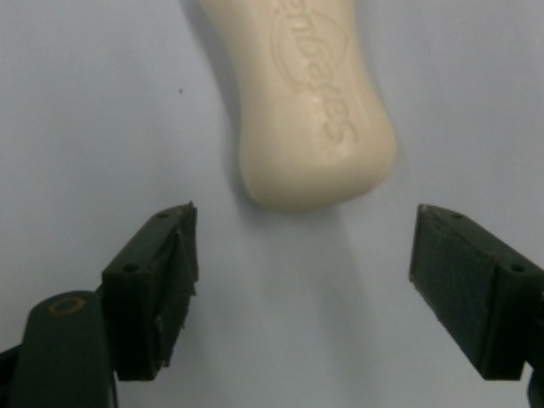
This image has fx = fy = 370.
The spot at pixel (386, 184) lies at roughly 14.4 cm from the camera.
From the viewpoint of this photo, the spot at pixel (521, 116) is 14.5 cm away.
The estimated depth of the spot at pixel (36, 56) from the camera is 12.4 cm.
